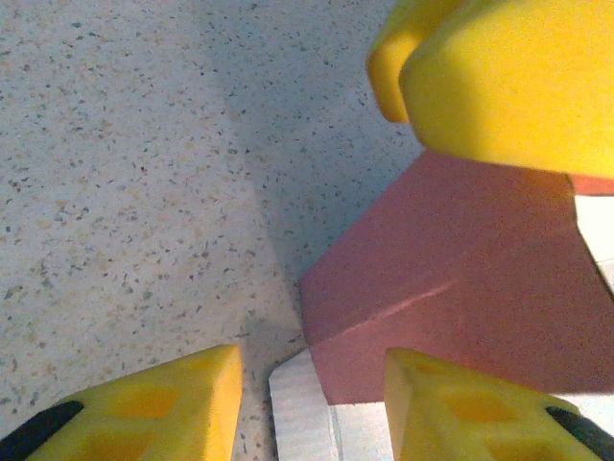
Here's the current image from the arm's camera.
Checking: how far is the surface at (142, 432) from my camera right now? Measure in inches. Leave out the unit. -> 2.3
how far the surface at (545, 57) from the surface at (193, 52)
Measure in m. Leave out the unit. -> 0.210
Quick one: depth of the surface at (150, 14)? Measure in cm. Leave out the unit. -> 21.4
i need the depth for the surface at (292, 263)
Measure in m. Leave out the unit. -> 0.178
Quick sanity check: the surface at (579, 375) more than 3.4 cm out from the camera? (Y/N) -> Y
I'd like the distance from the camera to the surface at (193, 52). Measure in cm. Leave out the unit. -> 21.3
